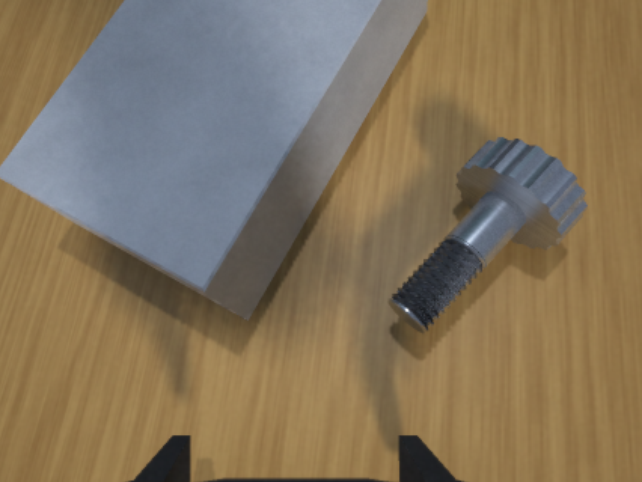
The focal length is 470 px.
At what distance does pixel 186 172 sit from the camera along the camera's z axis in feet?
0.49

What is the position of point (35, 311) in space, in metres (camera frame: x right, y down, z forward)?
(-0.121, 0.030, 0.191)

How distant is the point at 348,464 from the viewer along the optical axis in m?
0.15

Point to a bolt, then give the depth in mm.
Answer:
(502,210), 149 mm

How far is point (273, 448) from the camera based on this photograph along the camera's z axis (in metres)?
0.16

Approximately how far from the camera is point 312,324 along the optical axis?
0.564 ft

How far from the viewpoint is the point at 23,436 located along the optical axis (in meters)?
0.17

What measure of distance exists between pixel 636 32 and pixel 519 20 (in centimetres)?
4.4

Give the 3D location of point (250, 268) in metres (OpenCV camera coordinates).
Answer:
(-0.024, 0.010, 0.158)

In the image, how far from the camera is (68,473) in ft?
0.54

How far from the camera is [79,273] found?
194mm

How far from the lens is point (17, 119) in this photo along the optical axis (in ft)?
0.76

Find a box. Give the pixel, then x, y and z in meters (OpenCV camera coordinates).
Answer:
(231, 85), at (-0.031, -0.052, 0.159)
